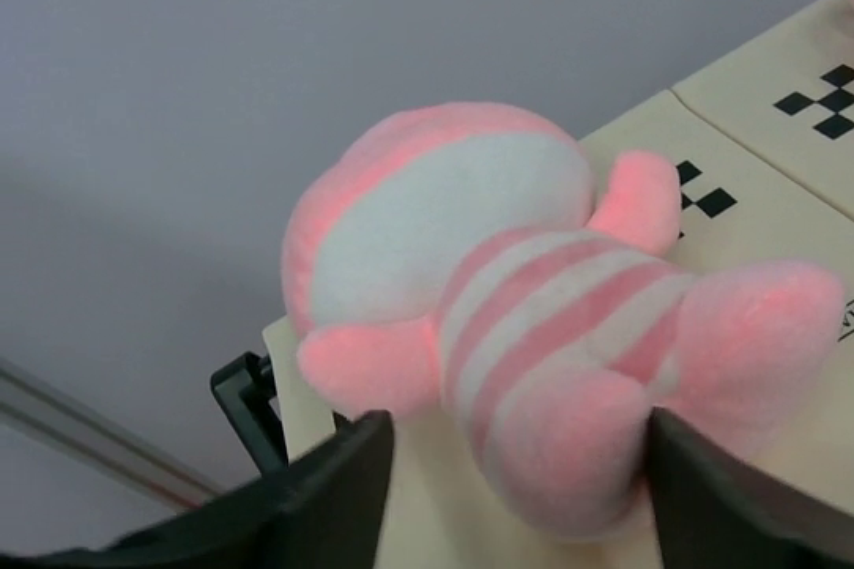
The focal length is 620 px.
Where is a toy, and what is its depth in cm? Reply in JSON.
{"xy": [460, 273], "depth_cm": 17.6}
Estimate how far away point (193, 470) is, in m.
0.624
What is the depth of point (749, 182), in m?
0.245
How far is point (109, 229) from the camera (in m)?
0.440
